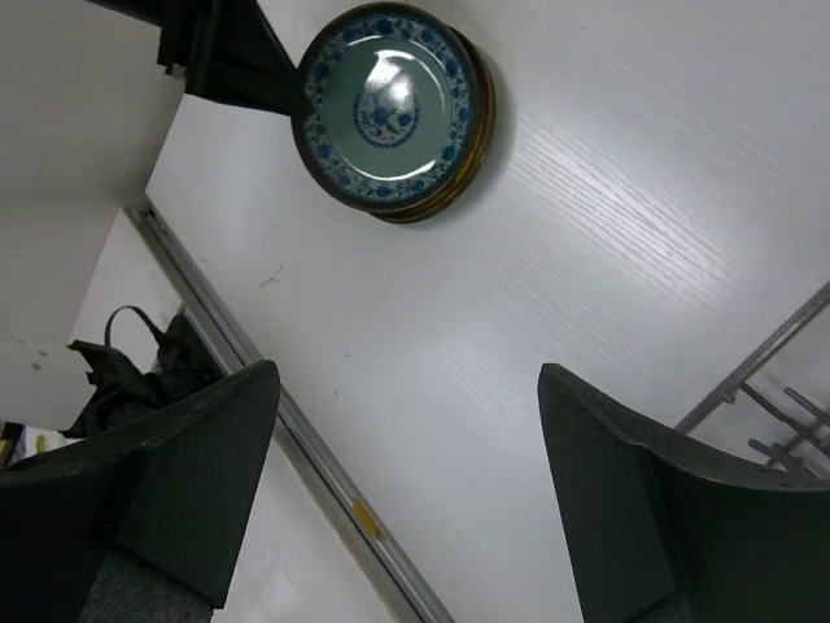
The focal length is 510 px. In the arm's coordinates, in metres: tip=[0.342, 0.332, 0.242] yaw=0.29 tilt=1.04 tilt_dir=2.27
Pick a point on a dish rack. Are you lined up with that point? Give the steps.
Dish rack: at (768, 386)
Spot straight below the gripper: (606, 350)
Offset right in the image ≈ 0.088 m
Offset up in the image ≈ -0.018 m
Image right, in the arm's axes = (cos(yaw), sin(yaw)) = (cos(0.29), sin(0.29)) = (0.958, 0.286)
Image up, in the arm's axes = (-sin(yaw), cos(yaw)) = (-0.286, 0.958)
Move = offset right · image right + offset up · image up = 0.088 · (0.958, 0.286) + (-0.018) · (-0.286, 0.958) = (0.089, 0.008) m
Goal = tip + move = (0.342, 0.332) + (0.089, 0.008) = (0.431, 0.340) m
Length of the move = √(0.089² + 0.008²) = 0.089 m
Lined up (within 0.02 m)? 0.089 ≥ 0.02, so no
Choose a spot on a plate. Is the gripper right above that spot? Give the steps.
Plate: at (387, 136)
Spot straight below the gripper: (606, 350)
Offset right in the image ≈ -0.161 m
Offset up in the image ≈ 0.165 m
Image right, in the arm's axes = (cos(yaw), sin(yaw)) = (cos(0.29), sin(0.29)) = (0.958, 0.286)
Image up, in the arm's axes = (-sin(yaw), cos(yaw)) = (-0.286, 0.958)
Move = offset right · image right + offset up · image up = -0.161 · (0.958, 0.286) + 0.165 · (-0.286, 0.958) = (-0.201, 0.112) m
Goal = tip + move = (0.342, 0.332) + (-0.201, 0.112) = (0.141, 0.444) m
Length of the move = √((-0.201)² + 0.112²) = 0.230 m
Lined up (within 0.02 m)? 0.230 ≥ 0.02, so no
